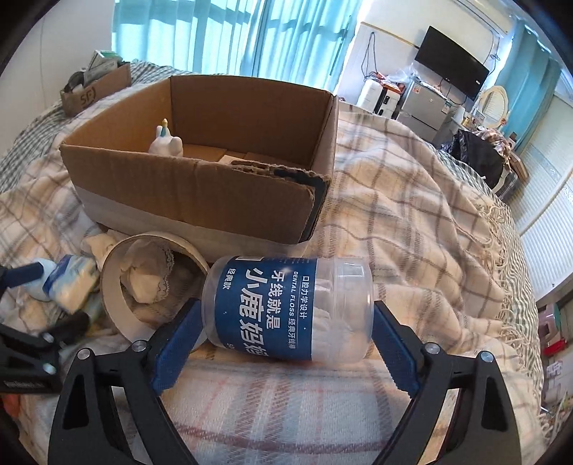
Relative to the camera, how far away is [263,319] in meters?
0.10

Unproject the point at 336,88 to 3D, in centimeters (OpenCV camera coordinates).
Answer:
(48.4, -146.0, 171.5)

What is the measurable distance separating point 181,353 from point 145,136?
9.99 inches

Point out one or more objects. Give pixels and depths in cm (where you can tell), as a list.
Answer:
- open cardboard box (201, 186): 10.4 cm
- small white unicorn toy (165, 143): 17.5 cm
- clear dental floss jar (287, 308)

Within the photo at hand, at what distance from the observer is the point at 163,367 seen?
0.06 m

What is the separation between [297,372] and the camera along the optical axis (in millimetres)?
99

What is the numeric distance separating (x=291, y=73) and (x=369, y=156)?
211.8cm

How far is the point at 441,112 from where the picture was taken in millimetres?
1257

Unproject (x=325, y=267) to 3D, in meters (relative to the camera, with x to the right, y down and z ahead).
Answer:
(0.020, 0.014, 0.111)

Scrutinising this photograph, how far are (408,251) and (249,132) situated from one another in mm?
240

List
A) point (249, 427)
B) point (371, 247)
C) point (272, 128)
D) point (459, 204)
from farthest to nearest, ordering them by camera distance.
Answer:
point (459, 204)
point (272, 128)
point (371, 247)
point (249, 427)

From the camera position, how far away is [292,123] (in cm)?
24.1

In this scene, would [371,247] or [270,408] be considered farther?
[371,247]

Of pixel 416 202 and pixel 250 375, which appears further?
pixel 416 202

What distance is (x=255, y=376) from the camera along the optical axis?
3.64 inches

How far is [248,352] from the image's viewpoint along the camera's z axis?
0.11 metres

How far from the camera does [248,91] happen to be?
214 millimetres
